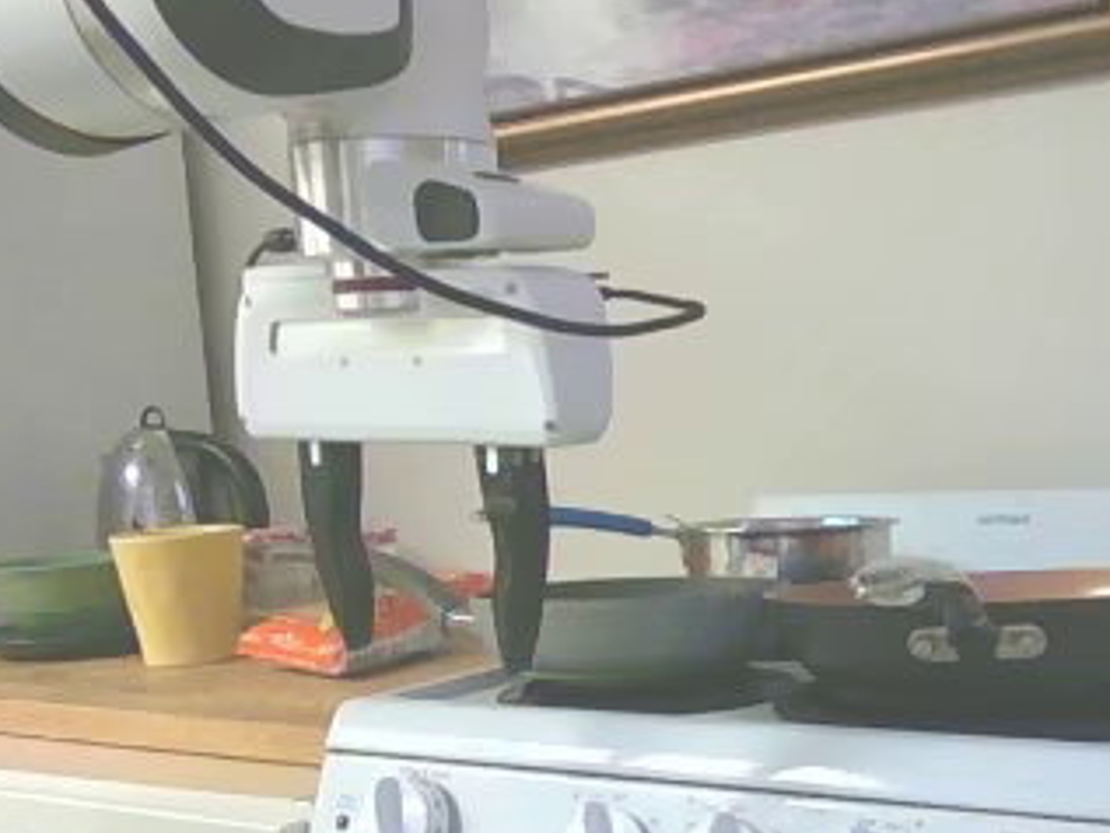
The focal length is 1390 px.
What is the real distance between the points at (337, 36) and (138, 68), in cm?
7.1
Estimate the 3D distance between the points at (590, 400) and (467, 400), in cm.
5.4
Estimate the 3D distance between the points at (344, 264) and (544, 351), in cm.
10.8
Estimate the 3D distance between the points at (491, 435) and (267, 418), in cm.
13.7
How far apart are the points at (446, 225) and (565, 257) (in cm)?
5.4
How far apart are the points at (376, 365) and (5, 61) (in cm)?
17.3
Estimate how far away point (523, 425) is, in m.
0.56
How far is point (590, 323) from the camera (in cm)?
56.4
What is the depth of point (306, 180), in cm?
56.7
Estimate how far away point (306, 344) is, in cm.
62.4
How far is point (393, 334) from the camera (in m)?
0.59
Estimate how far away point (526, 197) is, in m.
0.55
